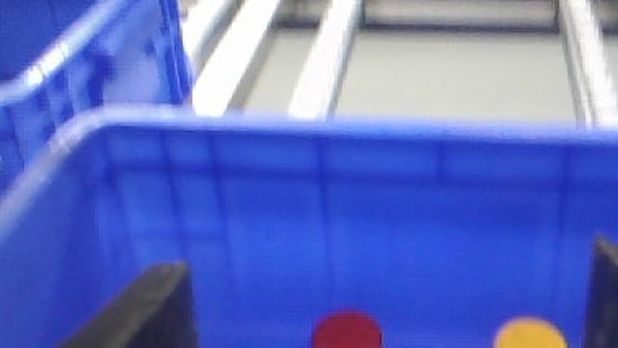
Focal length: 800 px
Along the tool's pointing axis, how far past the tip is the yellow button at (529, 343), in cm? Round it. Moving straight along its axis, the tool tip reaches the level of the yellow button at (529, 343) after 25 centimeters.
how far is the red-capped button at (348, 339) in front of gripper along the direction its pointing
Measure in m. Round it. In the gripper's forward direction, the gap from the tips to the red-capped button at (348, 339) measures 0.26 meters.
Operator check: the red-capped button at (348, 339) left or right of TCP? The side of the gripper that the red-capped button at (348, 339) is on is the left.
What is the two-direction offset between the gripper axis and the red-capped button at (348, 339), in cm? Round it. The alignment correction needed for the red-capped button at (348, 339) in the gripper's frame is 2 centimeters to the left and 20 centimeters down.
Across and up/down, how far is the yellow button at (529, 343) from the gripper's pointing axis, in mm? The alignment correction needed for the yellow button at (529, 343) in gripper coordinates is 77 millimeters to the right and 200 millimeters down.
